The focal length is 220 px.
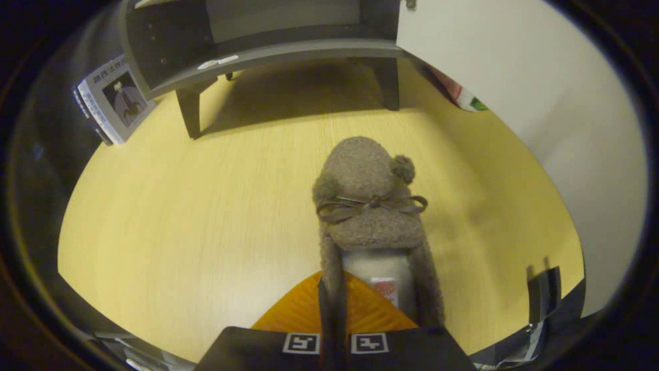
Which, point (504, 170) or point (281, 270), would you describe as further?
point (504, 170)

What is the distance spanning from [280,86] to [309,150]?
0.214 meters

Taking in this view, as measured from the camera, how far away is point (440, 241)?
0.690 feet

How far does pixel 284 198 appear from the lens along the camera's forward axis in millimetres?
241

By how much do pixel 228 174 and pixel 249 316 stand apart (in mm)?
193

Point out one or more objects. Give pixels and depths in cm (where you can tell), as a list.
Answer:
- dark bracket (543, 297)
- printed card (112, 101)
- grey shoe cabinet (278, 55): 20.5 cm
- fuzzy brown slipper (370, 198)
- pale wooden floor (185, 224): 21.5 cm
- colourful packet (461, 95): 33.8 cm

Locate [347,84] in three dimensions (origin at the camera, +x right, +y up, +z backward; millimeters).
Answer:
(34, 234, -395)

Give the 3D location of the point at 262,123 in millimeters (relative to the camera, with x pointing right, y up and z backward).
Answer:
(-104, 111, -317)

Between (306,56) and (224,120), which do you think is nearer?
(306,56)

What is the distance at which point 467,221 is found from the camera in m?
0.224

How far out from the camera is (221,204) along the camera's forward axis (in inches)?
9.20

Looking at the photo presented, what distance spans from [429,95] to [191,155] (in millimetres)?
463

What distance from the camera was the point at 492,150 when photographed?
0.301m

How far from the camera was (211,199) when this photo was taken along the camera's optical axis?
9.31 inches

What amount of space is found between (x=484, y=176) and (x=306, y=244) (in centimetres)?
27.5

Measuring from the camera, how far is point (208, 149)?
11.20 inches

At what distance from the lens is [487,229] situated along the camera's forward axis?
217 millimetres

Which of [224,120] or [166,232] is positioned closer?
[166,232]
